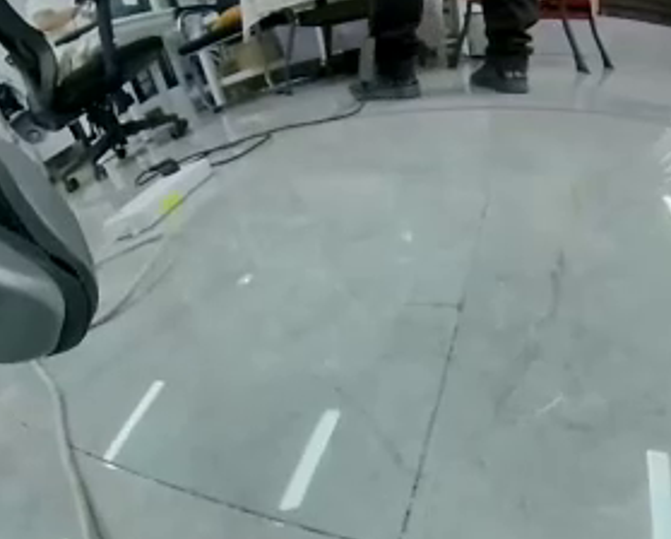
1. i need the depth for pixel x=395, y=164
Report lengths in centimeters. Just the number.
48.5
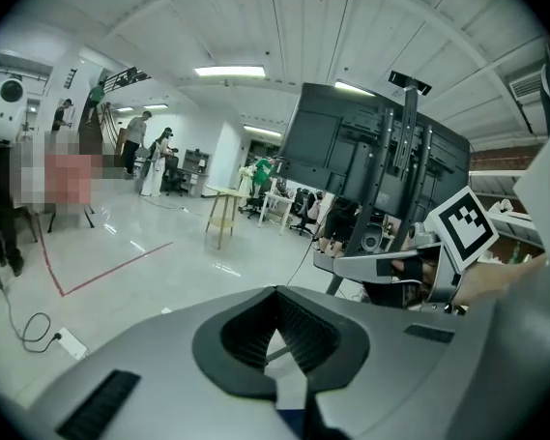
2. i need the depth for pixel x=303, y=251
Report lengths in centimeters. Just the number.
255.9
